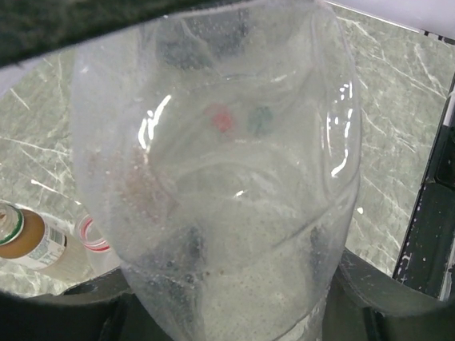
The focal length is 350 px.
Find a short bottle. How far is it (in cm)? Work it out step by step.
Location: (21, 238)
Edges: (24, 265), (42, 218)
Size in the image = √((42 - 24)² + (265 - 218)²) = 50 px
Real size ≈ 5.2 cm
Distance from the camera = focal length · real size / size in the image = 350 · 5.2 / 50 = 36.4 cm
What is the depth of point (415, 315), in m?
0.042
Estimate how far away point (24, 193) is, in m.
0.512
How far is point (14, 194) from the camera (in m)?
0.510
